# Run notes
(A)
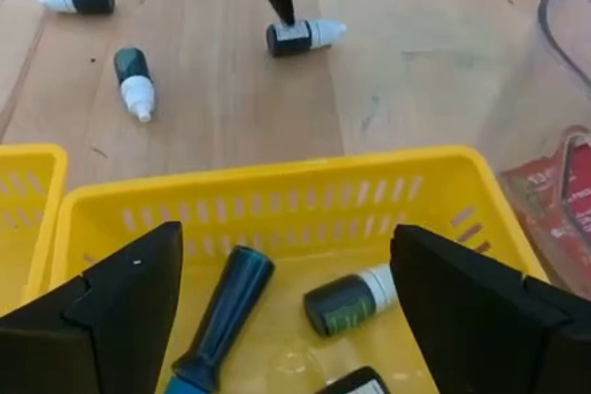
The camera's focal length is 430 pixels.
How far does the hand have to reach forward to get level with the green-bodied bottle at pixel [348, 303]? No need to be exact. 39mm
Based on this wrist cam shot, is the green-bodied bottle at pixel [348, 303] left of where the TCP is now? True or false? false
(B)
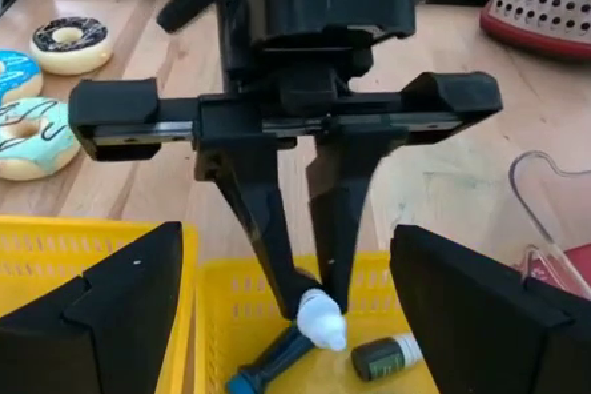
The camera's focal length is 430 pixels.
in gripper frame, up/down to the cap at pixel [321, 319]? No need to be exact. down 56mm
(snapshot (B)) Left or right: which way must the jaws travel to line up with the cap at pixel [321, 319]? right
